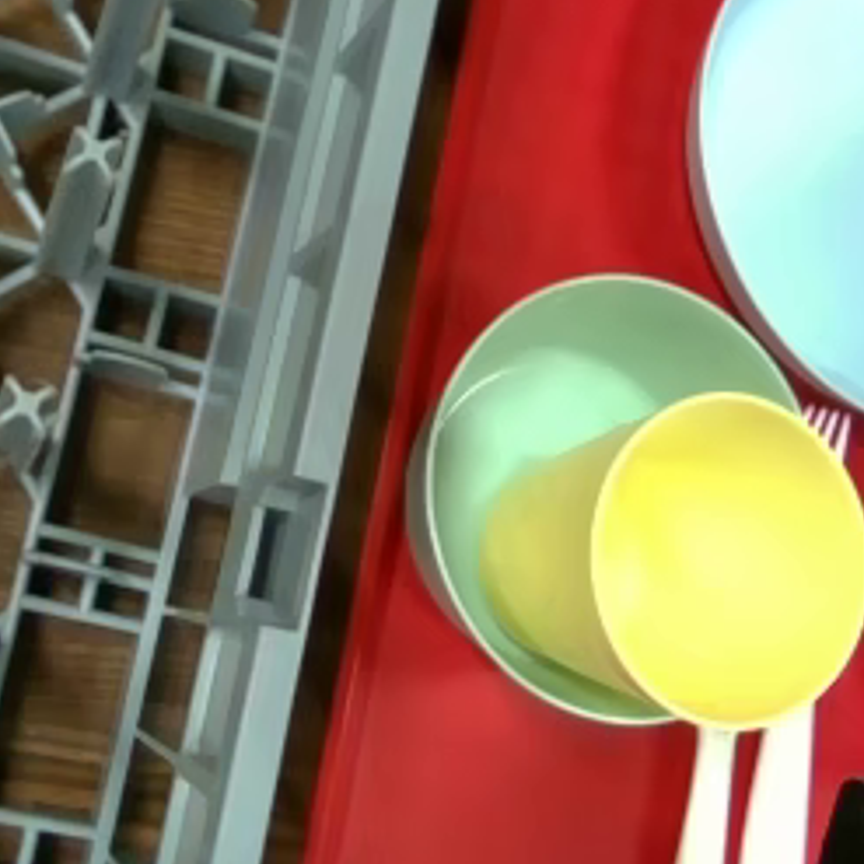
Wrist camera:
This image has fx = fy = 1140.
Prompt: Check whether the yellow cup measures more than 10 centimetres from side to side. Answer yes or no.
Response: no

Prompt: Find the distance between the yellow cup and the camera. Give it in cm. Round it. Say it as you would aloud.
Response: thirty-two centimetres

